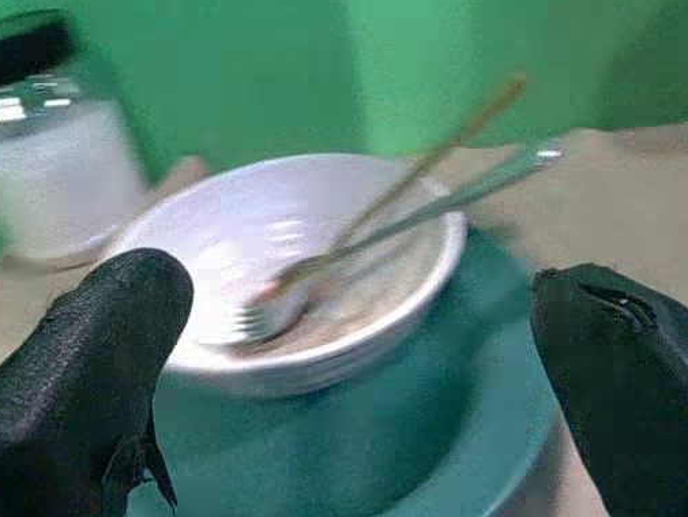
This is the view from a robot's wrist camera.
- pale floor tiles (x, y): No pale floor tiles in this image
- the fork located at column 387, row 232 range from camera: 25.7 centimeters
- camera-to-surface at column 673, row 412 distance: 6.8 centimeters
